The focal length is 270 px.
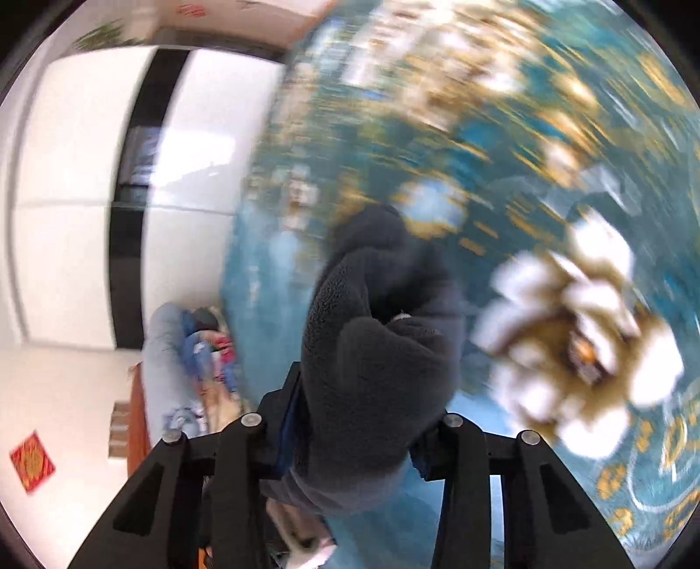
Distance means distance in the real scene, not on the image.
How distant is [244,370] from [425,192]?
0.91m

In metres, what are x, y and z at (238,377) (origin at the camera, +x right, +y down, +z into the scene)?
(-0.468, 0.326, 1.043)

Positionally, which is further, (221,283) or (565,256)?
(221,283)

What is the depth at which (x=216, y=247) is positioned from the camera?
1.56m

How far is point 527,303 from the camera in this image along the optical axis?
159mm

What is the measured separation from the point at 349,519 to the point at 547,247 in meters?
0.47

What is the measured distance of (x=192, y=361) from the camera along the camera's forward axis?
101.4 centimetres

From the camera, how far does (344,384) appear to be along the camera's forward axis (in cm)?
8.6

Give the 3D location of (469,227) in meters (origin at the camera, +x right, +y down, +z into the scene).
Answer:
(0.100, -0.060, 0.202)

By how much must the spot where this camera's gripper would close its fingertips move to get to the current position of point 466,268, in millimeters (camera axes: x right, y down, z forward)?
(96, -63, 77)

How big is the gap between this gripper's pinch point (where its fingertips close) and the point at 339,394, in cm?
4.3

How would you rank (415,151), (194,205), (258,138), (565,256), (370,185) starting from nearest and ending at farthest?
1. (565,256)
2. (415,151)
3. (370,185)
4. (258,138)
5. (194,205)

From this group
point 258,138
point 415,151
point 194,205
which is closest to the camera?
point 415,151

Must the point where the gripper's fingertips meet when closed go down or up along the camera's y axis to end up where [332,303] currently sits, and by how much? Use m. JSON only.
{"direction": "up", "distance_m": 0.035}

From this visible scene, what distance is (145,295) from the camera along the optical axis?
145.1 cm

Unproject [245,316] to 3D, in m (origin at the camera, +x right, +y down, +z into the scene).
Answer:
(-0.373, 0.058, 0.921)

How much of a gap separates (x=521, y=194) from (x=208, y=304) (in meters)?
1.90

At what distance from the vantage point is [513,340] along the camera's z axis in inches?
6.61

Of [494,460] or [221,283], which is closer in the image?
[494,460]

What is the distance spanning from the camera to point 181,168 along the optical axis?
1.23 m

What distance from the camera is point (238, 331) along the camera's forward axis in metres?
1.02

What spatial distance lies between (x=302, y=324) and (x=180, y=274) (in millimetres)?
1471

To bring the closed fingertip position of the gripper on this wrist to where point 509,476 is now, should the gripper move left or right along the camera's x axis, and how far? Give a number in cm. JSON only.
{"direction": "right", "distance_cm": 5.0}

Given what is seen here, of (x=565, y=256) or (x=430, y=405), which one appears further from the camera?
(x=565, y=256)

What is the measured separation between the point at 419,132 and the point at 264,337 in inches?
24.51

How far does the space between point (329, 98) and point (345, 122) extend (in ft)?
0.46

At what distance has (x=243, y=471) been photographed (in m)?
0.06
